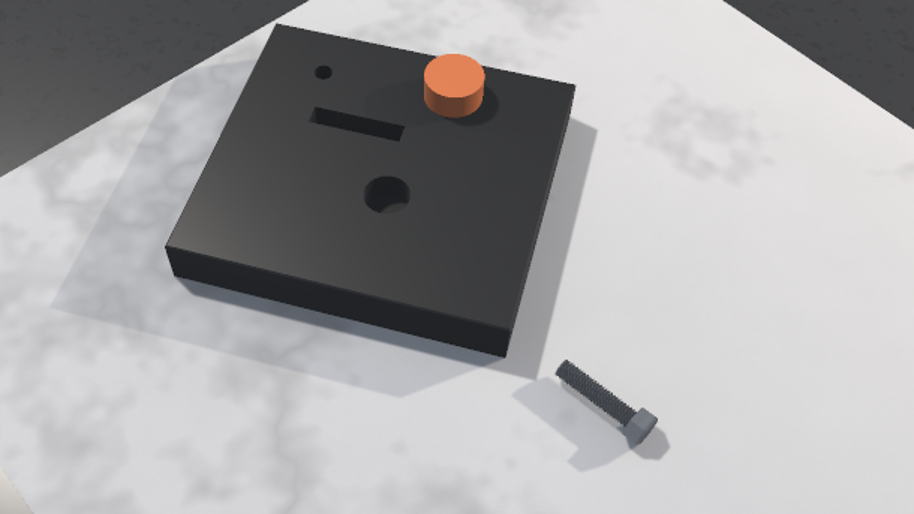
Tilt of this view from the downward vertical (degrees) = 35
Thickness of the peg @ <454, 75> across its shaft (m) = 0.02
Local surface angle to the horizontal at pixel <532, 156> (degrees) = 0
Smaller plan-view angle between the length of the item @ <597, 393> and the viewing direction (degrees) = 53
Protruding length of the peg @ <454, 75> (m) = 0.01
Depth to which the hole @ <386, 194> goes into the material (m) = 0.01
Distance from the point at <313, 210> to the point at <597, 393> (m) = 0.10
